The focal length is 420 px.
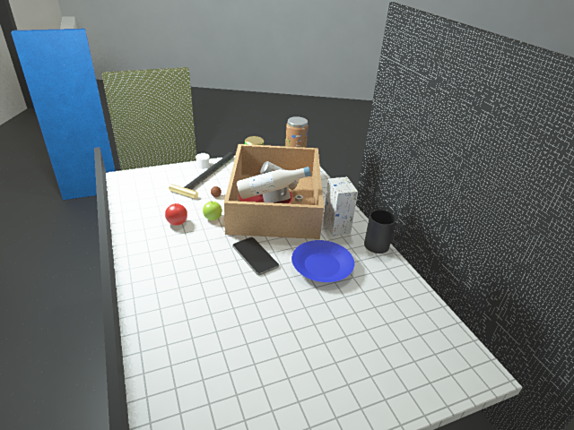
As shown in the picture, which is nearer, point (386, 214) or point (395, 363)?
point (395, 363)

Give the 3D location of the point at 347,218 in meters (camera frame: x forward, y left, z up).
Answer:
(1.316, -0.190, -0.010)

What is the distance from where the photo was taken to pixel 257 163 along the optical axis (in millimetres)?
1612

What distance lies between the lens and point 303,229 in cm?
130.7

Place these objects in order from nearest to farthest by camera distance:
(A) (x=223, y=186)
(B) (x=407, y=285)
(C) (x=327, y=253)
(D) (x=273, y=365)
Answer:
(D) (x=273, y=365)
(B) (x=407, y=285)
(C) (x=327, y=253)
(A) (x=223, y=186)

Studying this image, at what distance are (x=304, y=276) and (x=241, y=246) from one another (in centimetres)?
22.8

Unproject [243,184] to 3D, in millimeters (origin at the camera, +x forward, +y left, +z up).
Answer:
(1322, 137, 97)

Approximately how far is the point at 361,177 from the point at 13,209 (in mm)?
2004

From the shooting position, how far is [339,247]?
4.155 ft

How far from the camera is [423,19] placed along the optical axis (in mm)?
1485

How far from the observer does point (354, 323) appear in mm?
1055

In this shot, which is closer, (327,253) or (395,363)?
(395,363)

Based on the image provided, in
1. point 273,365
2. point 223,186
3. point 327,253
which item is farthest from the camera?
point 223,186

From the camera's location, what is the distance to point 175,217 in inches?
51.44

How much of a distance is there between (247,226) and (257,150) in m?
0.39

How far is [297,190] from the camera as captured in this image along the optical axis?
1.55 meters

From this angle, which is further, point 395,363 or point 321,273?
point 321,273

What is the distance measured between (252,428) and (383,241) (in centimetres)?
65.4

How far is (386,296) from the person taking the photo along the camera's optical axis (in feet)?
3.74

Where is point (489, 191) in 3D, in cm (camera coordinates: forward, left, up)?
(134.7, -64.8, 7.6)

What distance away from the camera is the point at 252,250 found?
4.115 ft

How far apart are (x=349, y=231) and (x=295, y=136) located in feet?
1.76

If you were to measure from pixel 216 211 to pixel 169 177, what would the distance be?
13.72 inches
